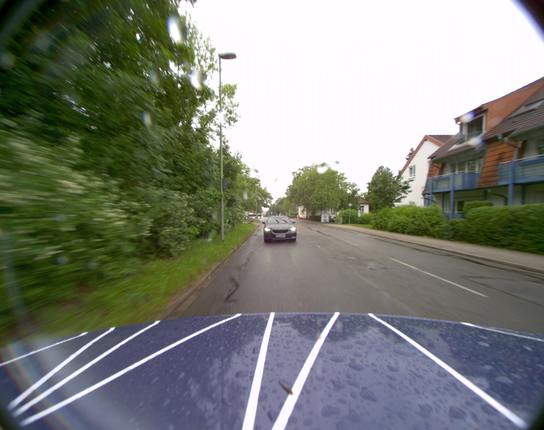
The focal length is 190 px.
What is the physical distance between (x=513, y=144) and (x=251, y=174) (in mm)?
43244

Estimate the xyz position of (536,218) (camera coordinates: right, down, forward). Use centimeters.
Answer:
(964, 4, 698)

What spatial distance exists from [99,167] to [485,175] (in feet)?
63.1

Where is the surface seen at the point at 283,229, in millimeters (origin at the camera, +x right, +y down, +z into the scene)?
(645, 718, 11359)

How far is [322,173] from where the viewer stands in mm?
41174

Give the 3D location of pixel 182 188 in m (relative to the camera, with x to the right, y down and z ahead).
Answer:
(-3.71, -1.17, 7.82)

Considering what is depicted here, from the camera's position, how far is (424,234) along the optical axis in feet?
40.9

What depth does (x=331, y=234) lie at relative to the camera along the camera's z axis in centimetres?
1613

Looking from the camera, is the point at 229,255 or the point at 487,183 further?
the point at 487,183

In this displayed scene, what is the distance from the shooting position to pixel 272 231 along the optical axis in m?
11.3

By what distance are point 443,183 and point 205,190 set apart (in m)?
16.6

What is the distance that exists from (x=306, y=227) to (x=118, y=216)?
72.7 feet

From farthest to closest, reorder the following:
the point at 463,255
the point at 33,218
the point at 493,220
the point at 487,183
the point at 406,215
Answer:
the point at 406,215
the point at 487,183
the point at 493,220
the point at 463,255
the point at 33,218

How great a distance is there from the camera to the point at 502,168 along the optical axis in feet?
34.4

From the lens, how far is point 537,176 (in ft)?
29.8

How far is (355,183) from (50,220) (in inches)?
1669

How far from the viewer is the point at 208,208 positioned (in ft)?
28.6

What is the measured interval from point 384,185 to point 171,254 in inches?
782

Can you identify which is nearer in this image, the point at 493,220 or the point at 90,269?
the point at 90,269

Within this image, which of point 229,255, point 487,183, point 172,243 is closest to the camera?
point 172,243

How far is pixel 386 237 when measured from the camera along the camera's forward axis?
13038 millimetres

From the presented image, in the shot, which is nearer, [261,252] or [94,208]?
[94,208]

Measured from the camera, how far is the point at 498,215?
823cm
